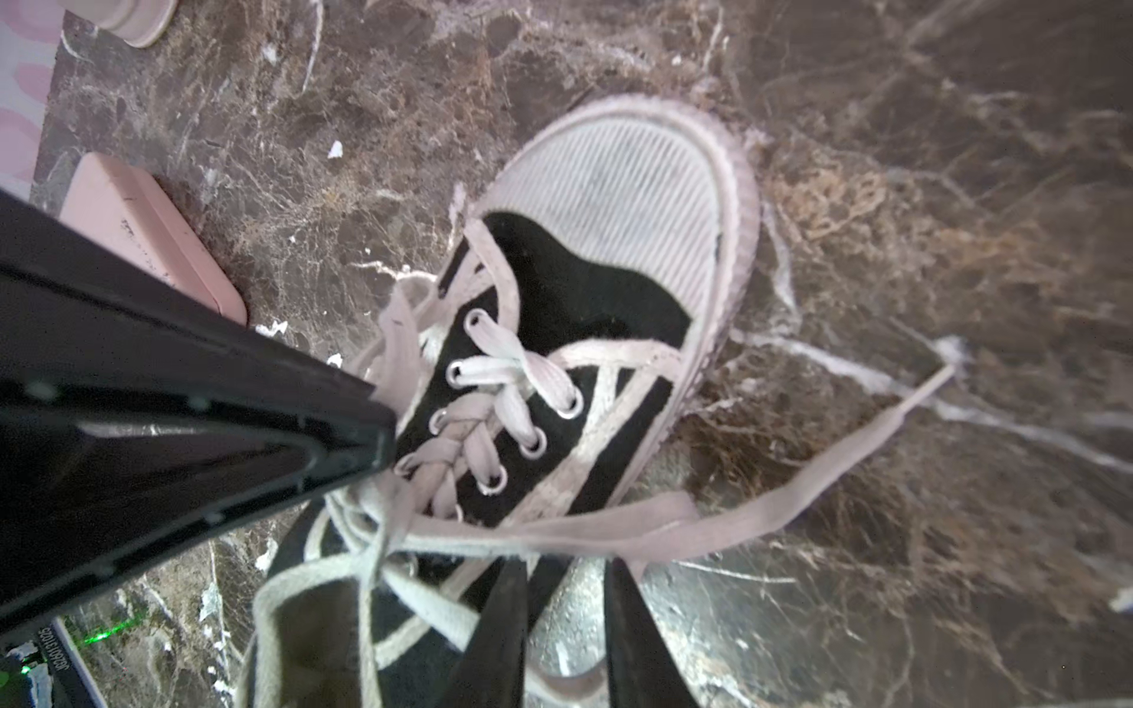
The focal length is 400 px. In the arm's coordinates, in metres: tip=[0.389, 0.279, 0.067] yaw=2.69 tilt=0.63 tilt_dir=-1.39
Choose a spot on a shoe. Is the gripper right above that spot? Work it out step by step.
Shoe: pixel (537, 360)
Going straight down, the gripper lands at: (571, 569)
Gap right in the picture ≈ -0.012 m
Gap up in the picture ≈ 0.050 m
Picture right, in the arm's axes = (cos(yaw), sin(yaw)) = (cos(2.69), sin(2.69)) = (-0.900, 0.436)
Picture up, in the arm's axes = (-sin(yaw), cos(yaw)) = (-0.436, -0.900)
Move = gap right × picture right + gap up × picture up = -0.012 × (-0.900, 0.436) + 0.050 × (-0.436, -0.900) = (-0.011, -0.050) m
New position = tip + move = (0.389, 0.279) + (-0.011, -0.050) = (0.378, 0.229) m
Length of the move = √((-0.011)² + (-0.050)²) = 0.051 m
Lined up (within 0.02 m)? 0.051 ≥ 0.02, so no
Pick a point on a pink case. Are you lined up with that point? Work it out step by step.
Pink case: pixel (120, 210)
Going straight down, the gripper lands at: (571, 569)
Gap right in the picture ≈ -0.290 m
Gap up in the picture ≈ 0.135 m
Picture right, in the arm's axes = (cos(yaw), sin(yaw)) = (cos(2.69), sin(2.69)) = (-0.900, 0.436)
Picture up, in the arm's axes = (-sin(yaw), cos(yaw)) = (-0.436, -0.900)
Move = gap right × picture right + gap up × picture up = -0.290 × (-0.900, 0.436) + 0.135 × (-0.436, -0.900) = (0.202, -0.248) m
New position = tip + move = (0.389, 0.279) + (0.202, -0.248) = (0.591, 0.031) m
Length of the move = √(0.202² + (-0.248)²) = 0.320 m
Lined up (within 0.02 m)? 0.320 ≥ 0.02, so no
